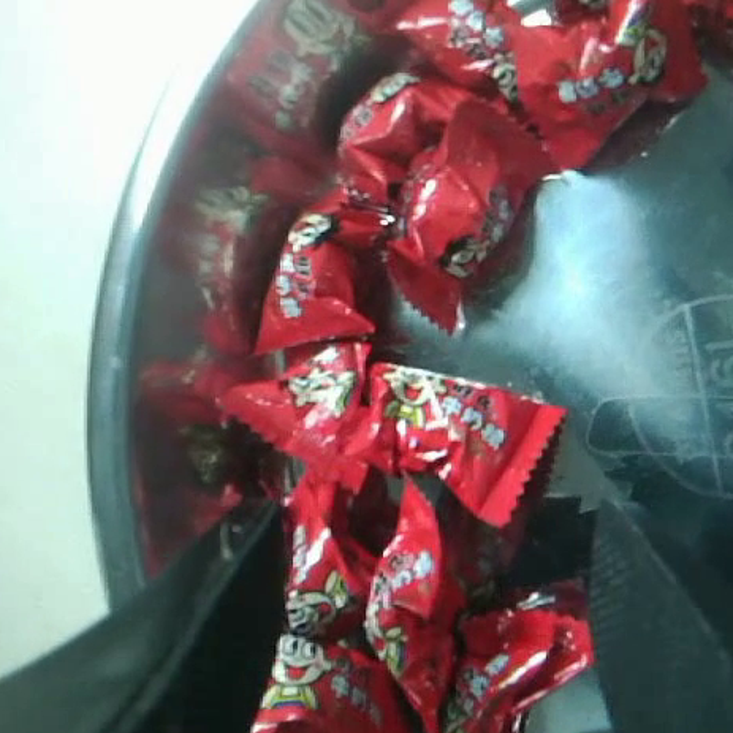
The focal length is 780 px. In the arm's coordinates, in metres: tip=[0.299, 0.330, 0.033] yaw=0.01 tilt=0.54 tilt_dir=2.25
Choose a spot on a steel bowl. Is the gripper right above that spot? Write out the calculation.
Steel bowl: at (702, 398)
Spot straight below the gripper: (488, 529)
Offset right in the picture ≈ 0.037 m
Offset up in the picture ≈ 0.025 m
Picture right, in the arm's axes = (cos(yaw), sin(yaw)) = (cos(0.01), sin(0.01)) = (1.000, 0.010)
Picture up, in the arm's axes = (-sin(yaw), cos(yaw)) = (-0.010, 1.000)
Move = offset right * picture right + offset up * picture up = 0.037 * (1.000, 0.010) + 0.025 * (-0.010, 1.000) = (0.037, 0.025) m
Target = tip + move = (0.299, 0.330) + (0.037, 0.025) = (0.336, 0.355) m
Distance to move = sqrt(0.037^2 + 0.025^2) = 0.045 m
Lined up (within 0.02 m)? 0.045 >= 0.02, so no
